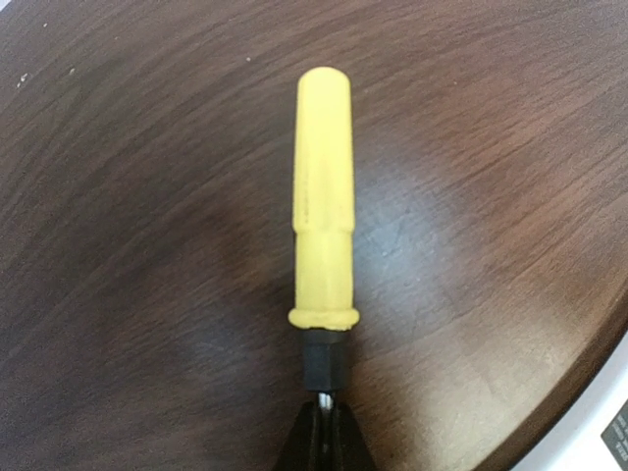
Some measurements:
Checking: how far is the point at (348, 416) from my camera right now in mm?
From the lens, the point at (348, 416) is about 81 mm away.
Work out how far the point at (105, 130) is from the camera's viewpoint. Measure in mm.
From the viewpoint of this photo, the point at (105, 130) is 117 mm away.
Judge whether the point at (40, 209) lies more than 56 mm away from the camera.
yep
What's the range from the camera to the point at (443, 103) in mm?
The point at (443, 103) sits 108 mm from the camera.
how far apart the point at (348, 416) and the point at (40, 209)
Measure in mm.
The estimated distance from the point at (40, 209) to the point at (348, 416) is 156 mm.
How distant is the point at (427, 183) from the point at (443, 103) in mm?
As the crow flies, the point at (443, 103) to the point at (427, 183) is 33 mm.
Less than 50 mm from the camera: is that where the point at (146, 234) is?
nope
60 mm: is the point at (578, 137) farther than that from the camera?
yep
